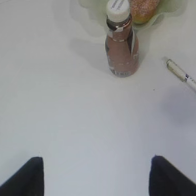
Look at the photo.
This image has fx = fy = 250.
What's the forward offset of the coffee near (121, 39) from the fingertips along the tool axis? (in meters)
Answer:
0.300 m ahead.
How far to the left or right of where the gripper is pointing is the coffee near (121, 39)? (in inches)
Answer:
It comes to 1.7 in to the right.
